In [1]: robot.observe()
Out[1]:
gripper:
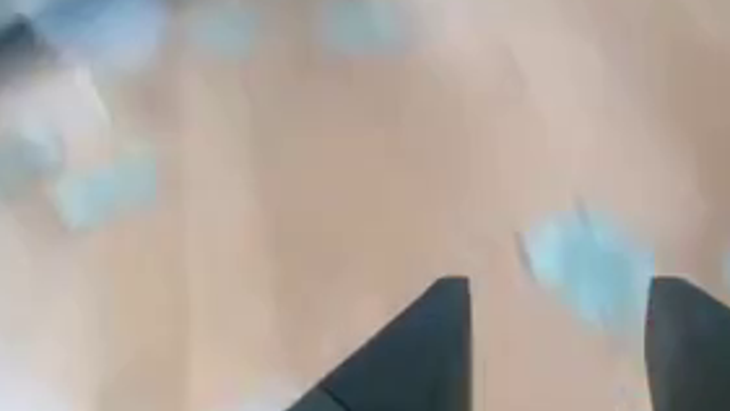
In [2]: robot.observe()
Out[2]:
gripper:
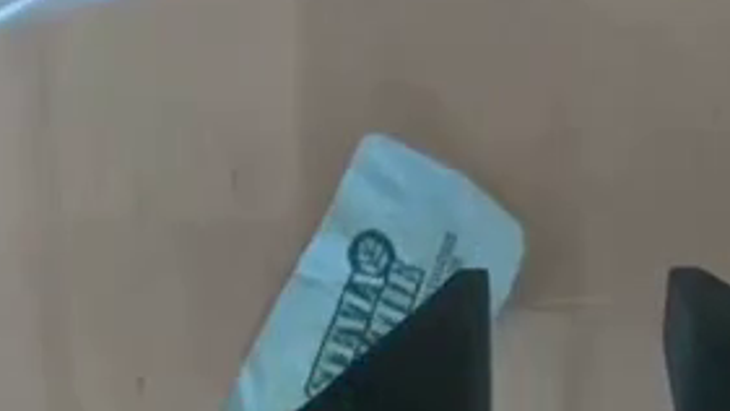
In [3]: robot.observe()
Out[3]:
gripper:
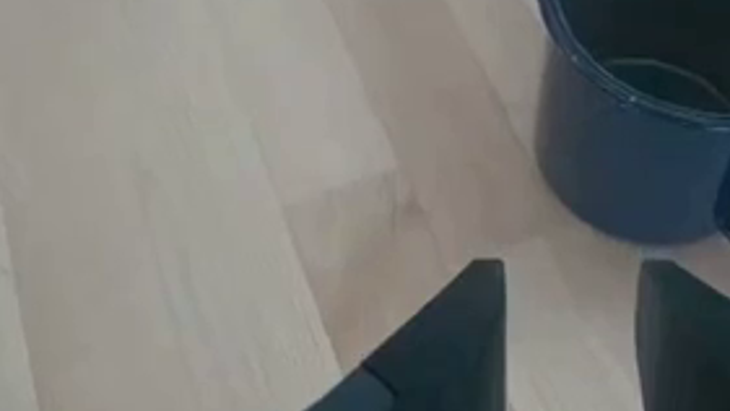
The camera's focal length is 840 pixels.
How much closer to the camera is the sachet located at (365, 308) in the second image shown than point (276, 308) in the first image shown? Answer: 22.7 cm
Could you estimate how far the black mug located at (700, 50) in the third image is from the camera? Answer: 31.1 cm
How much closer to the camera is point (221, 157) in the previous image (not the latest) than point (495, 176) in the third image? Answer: 16.5 cm
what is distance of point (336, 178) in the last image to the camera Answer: 32.4 cm
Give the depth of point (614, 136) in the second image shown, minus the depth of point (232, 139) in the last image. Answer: -20.0 cm
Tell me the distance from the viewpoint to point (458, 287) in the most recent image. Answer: 9.4 cm
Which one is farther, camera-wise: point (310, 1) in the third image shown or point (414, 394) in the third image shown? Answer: Point (310, 1) in the third image shown
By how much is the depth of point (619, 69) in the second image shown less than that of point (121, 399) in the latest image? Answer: 15.6 cm
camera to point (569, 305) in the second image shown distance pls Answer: 14.3 cm
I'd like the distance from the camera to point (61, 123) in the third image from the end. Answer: 57.3 cm
